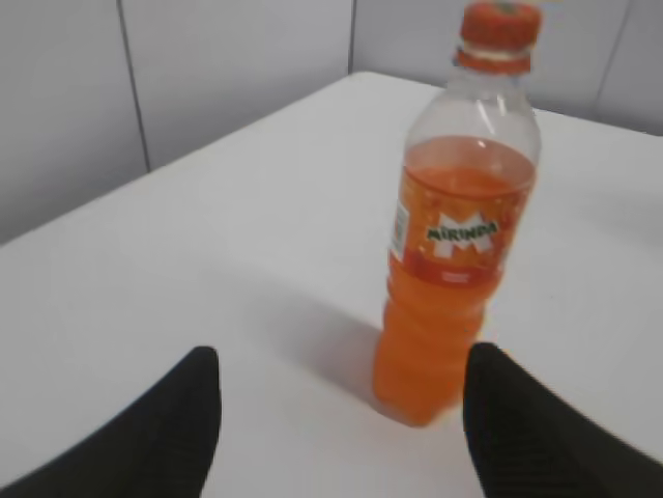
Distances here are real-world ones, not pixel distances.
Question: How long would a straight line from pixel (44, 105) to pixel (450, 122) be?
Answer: 40.9 centimeters or so.

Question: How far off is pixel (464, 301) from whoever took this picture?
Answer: 25.1 centimeters or so.

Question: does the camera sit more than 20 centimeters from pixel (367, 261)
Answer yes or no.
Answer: Yes

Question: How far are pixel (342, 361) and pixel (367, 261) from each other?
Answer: About 11.1 centimeters, straight-line.

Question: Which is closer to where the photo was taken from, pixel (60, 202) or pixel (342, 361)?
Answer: pixel (342, 361)

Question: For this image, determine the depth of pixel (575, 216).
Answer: Roughly 50.5 centimeters from the viewpoint.

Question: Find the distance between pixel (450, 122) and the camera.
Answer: Maybe 23.1 centimeters.

